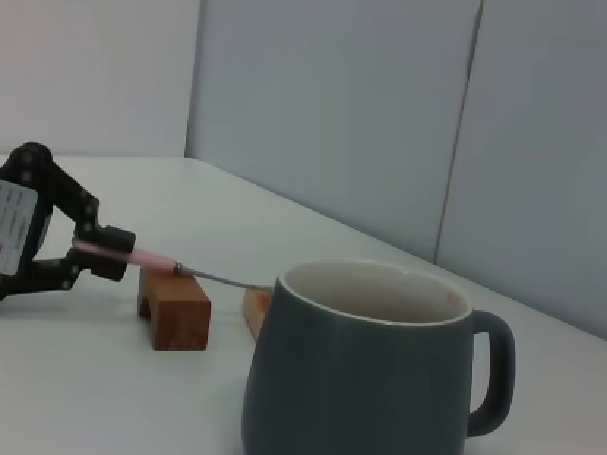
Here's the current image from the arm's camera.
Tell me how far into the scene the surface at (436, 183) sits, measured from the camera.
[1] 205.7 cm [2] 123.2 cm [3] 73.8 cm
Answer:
[3] 73.8 cm
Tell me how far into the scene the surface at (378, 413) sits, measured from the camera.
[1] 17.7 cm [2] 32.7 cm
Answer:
[2] 32.7 cm
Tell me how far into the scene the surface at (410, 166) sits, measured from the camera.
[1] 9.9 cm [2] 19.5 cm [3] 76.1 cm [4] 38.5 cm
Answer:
[3] 76.1 cm
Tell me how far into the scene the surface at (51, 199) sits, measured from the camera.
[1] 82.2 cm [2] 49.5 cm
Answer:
[2] 49.5 cm
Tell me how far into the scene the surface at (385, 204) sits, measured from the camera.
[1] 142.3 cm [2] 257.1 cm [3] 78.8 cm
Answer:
[3] 78.8 cm
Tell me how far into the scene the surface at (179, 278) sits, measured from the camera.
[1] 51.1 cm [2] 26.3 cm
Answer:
[1] 51.1 cm
